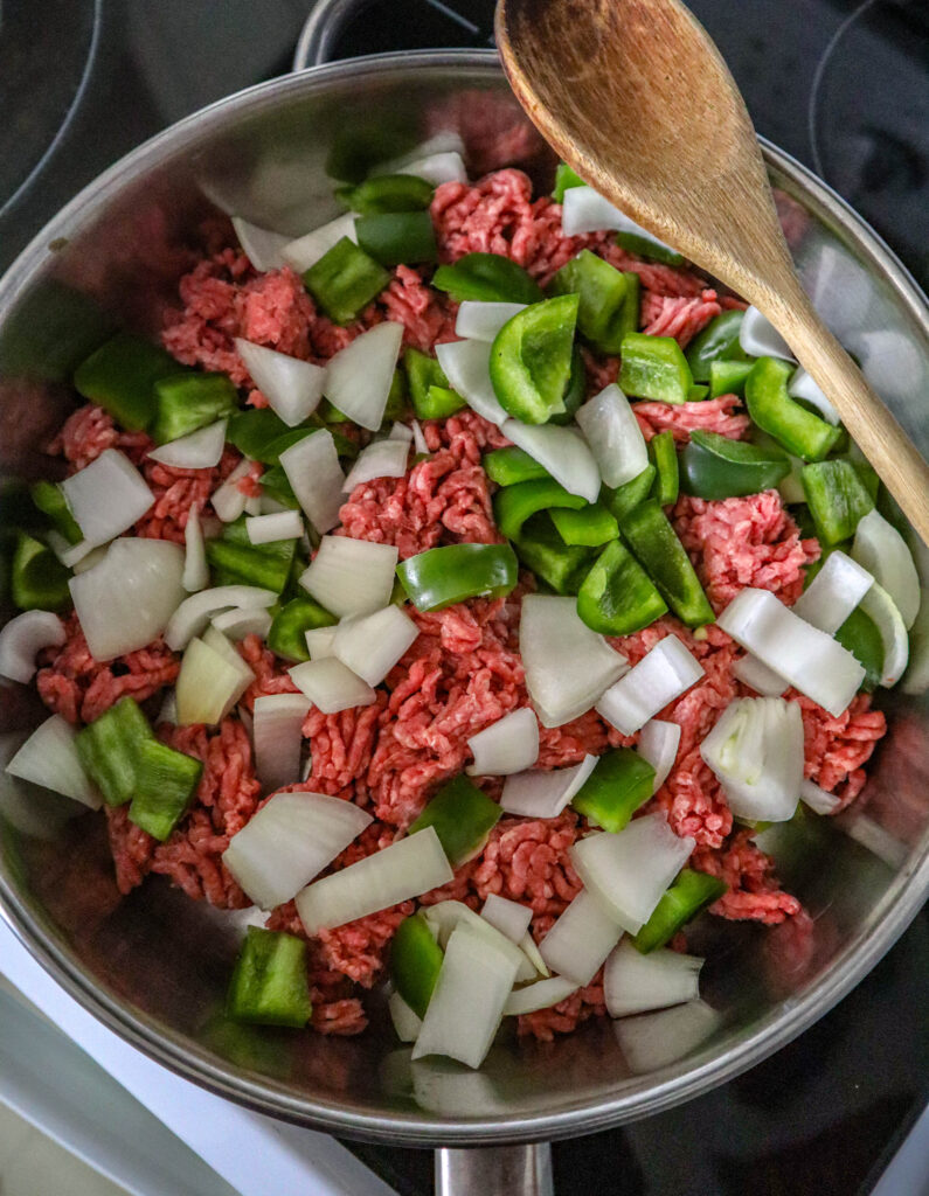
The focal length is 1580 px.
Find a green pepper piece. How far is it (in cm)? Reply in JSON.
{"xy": [535, 359], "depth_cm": 41.8}
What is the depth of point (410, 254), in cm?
44.5
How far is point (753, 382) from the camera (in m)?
0.430
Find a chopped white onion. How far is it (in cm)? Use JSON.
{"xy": [376, 882], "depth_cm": 40.4}
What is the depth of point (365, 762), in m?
0.421
